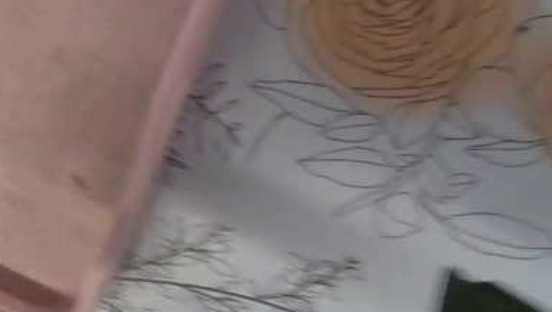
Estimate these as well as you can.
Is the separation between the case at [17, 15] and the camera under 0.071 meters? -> no
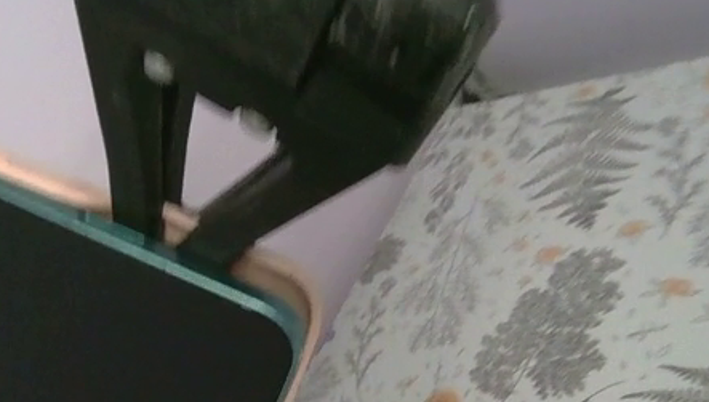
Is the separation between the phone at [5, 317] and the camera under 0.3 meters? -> yes
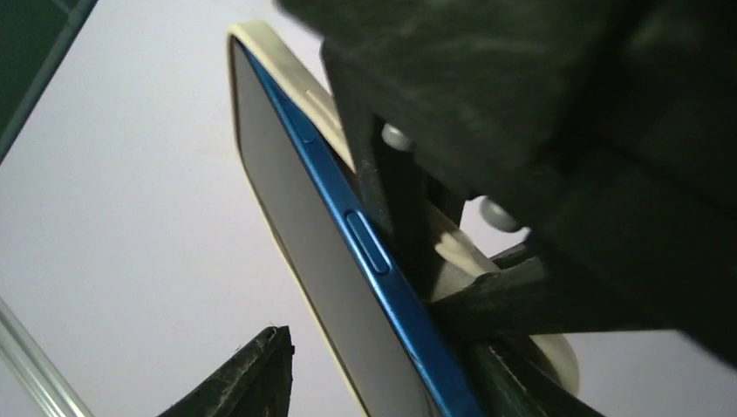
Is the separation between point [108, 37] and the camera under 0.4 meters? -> no
